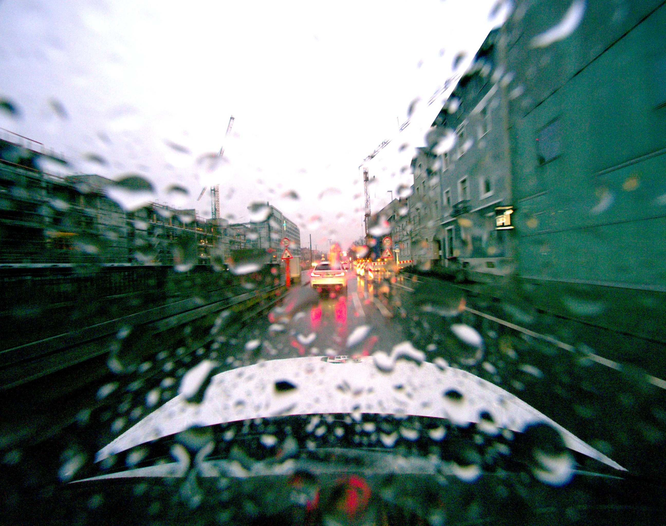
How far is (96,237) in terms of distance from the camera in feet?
151

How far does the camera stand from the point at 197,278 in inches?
206

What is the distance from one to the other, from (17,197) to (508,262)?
58.6 metres

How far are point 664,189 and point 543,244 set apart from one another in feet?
17.5

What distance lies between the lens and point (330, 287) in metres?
11.2

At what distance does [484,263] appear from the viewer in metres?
18.5

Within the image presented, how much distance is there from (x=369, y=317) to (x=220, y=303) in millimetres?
11913

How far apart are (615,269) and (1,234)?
6680 centimetres

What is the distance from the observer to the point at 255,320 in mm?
6560

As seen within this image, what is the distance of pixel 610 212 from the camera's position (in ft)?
32.0

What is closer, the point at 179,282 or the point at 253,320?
the point at 179,282

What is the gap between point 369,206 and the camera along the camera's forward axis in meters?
16.2

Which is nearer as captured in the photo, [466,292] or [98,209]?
[466,292]

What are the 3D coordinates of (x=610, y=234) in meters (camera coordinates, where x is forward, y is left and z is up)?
(9.86, -10.79, 1.06)

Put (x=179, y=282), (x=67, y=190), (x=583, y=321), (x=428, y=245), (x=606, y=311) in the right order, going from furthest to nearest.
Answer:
1. (x=428, y=245)
2. (x=67, y=190)
3. (x=606, y=311)
4. (x=583, y=321)
5. (x=179, y=282)

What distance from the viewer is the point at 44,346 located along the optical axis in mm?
2565

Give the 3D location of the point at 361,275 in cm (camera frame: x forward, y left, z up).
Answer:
(1717, -166, -95)

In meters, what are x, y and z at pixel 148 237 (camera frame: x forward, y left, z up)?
(57.97, 43.94, 5.51)

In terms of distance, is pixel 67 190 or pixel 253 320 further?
pixel 67 190

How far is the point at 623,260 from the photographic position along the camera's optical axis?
9.42 m

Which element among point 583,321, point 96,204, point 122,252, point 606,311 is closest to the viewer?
point 583,321

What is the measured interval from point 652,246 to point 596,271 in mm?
2131

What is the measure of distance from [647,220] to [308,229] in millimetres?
14603
